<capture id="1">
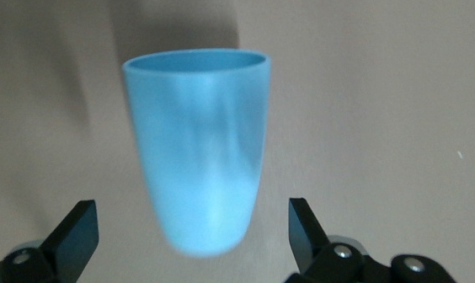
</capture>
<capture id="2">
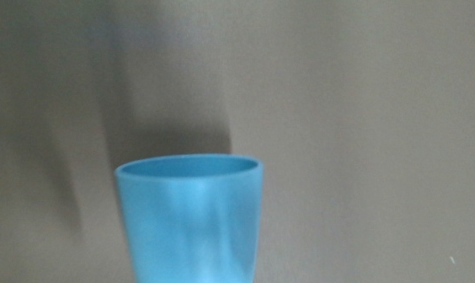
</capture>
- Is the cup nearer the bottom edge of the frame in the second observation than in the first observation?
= yes
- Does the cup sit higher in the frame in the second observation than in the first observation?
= no
